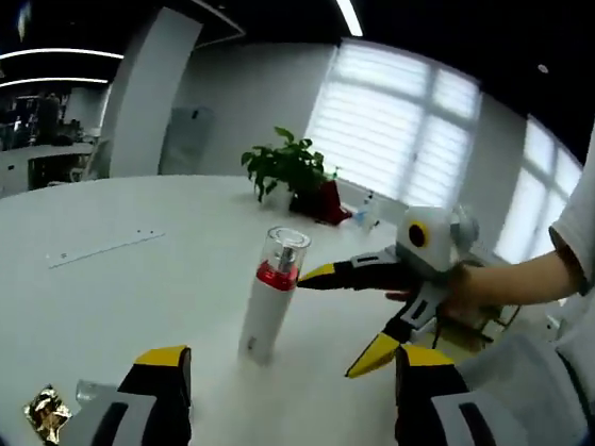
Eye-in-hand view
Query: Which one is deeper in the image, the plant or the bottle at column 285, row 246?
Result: the plant
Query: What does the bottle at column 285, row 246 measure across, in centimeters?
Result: 4.0cm
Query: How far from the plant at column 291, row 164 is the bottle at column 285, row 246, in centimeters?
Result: 73.7cm
